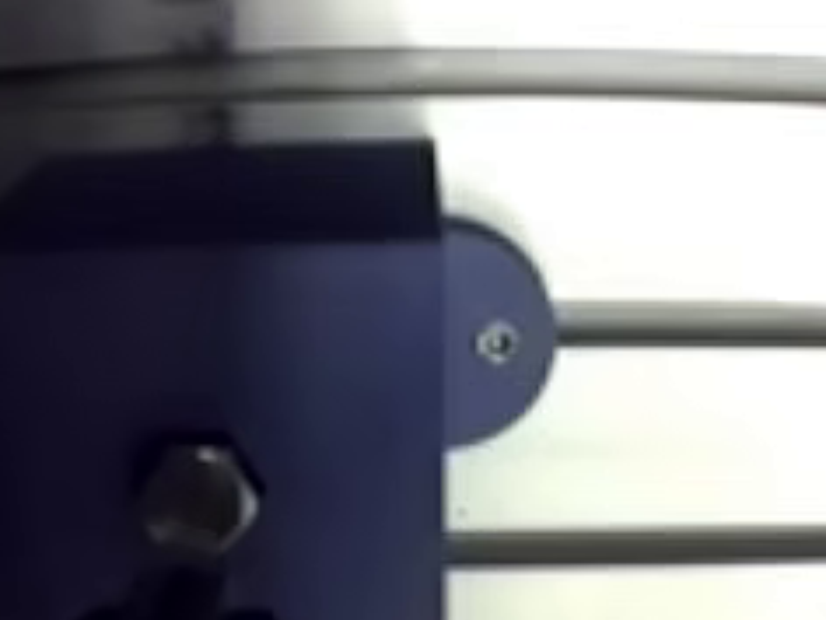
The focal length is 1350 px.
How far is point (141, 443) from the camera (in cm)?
19.4
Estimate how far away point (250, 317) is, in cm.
18.8
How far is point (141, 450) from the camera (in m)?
0.194
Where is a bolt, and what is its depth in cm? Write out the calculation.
Location: (201, 499)
Opposite edges: (138, 502), (257, 502)
Apparent span = 257 − 138 = 119 px
True span ≈ 1.8 cm
Distance from the camera = focal length × true span / apparent span = 1350 × 1.8 / 119 = 20.4 cm
